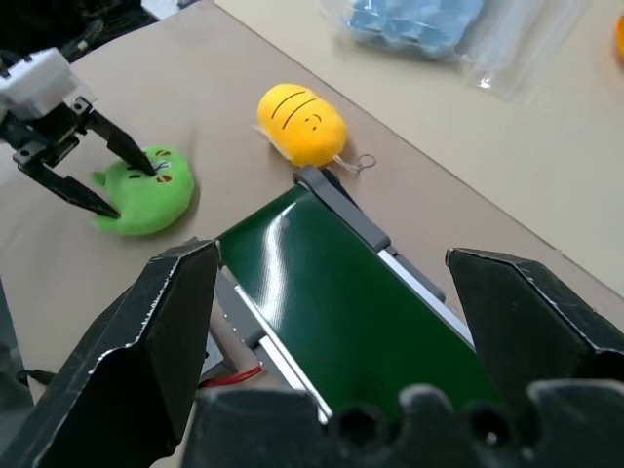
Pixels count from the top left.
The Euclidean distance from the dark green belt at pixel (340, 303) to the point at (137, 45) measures 0.515 m.
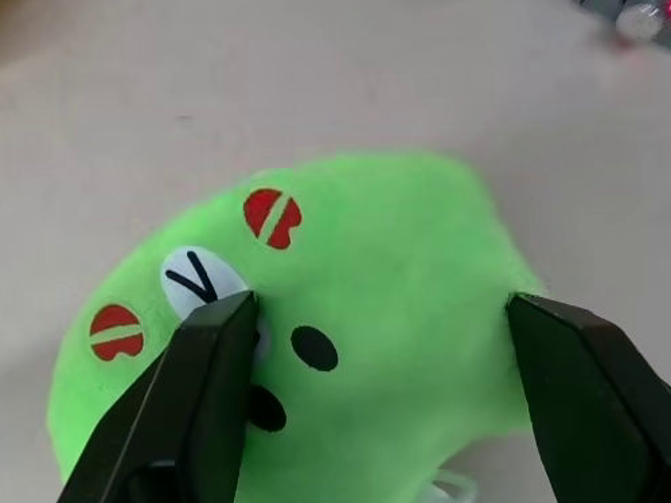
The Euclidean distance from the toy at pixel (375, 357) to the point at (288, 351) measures 0.016 m.
